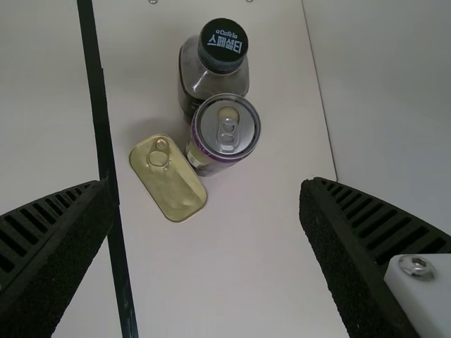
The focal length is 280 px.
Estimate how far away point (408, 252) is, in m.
0.070
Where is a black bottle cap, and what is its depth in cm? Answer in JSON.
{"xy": [223, 46], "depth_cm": 21.6}
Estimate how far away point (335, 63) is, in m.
0.376
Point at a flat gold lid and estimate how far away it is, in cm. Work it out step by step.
Pixel: (170, 186)
Edges: (143, 140), (193, 214)
Span in pixels = sqrt((193 - 143)**2 + (214 - 140)**2) = 89 px
Real span ~ 10.0 cm
Distance = focal length * real span / span in pixels = 280 * 10.0 / 89 = 31.5 cm
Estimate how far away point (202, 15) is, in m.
0.393
